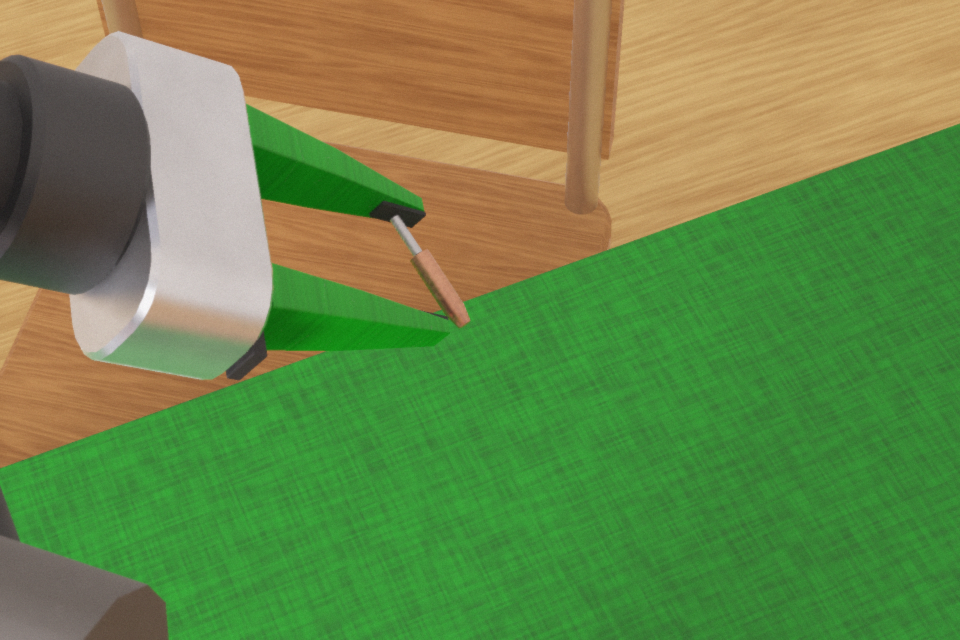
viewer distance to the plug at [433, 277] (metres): 0.70
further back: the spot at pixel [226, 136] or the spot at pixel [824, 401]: spot at pixel [824, 401]
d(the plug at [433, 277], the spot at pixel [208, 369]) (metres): 0.12
